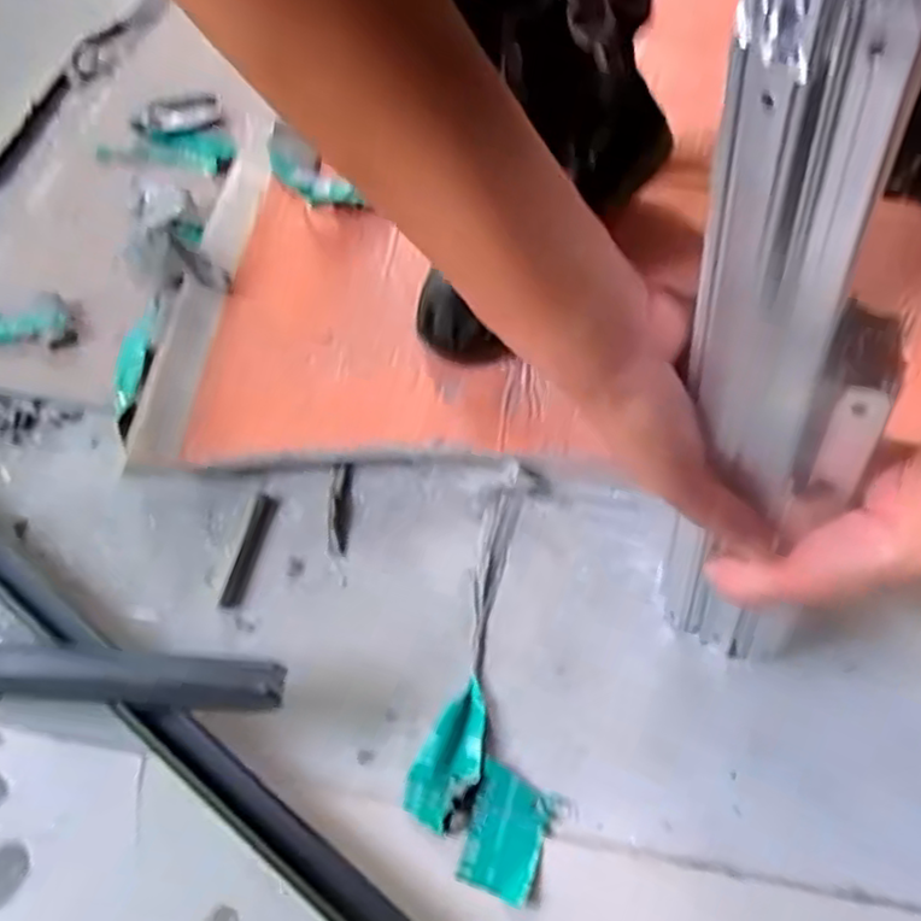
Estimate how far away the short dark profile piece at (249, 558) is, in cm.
50.8
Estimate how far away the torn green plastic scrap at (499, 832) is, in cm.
42.9
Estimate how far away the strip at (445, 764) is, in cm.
44.7
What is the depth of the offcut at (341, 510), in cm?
52.1
